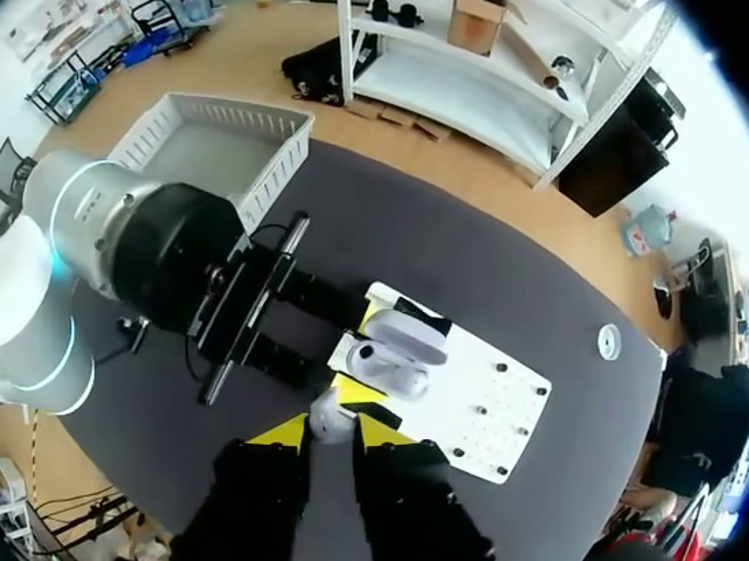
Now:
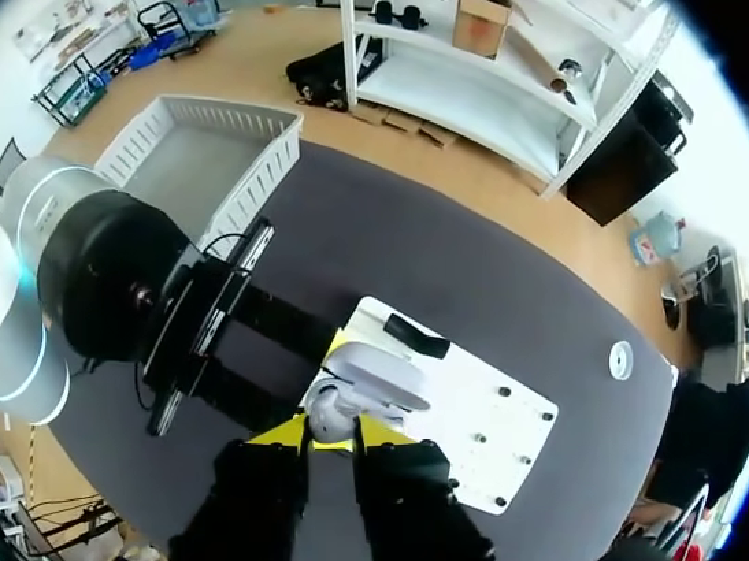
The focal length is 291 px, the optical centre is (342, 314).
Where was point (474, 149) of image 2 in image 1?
[468, 143]
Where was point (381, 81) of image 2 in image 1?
[376, 76]
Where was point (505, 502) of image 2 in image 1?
[507, 471]
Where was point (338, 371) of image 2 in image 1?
[374, 334]
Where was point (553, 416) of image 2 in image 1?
[547, 391]
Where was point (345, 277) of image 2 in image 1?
[356, 264]
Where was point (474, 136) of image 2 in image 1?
[468, 130]
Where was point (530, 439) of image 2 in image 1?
[526, 412]
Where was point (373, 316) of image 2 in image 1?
[382, 300]
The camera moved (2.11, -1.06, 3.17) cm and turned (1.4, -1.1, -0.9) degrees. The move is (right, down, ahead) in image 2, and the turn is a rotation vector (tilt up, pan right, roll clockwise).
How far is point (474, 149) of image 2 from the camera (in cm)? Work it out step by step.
Same point in image 1: (468, 143)
Lens distortion: too large to triangulate
Depth ≈ 122.6 cm
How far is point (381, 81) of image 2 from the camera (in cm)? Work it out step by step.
Same point in image 1: (376, 76)
Lens distortion: too large to triangulate
Depth ≈ 116.2 cm
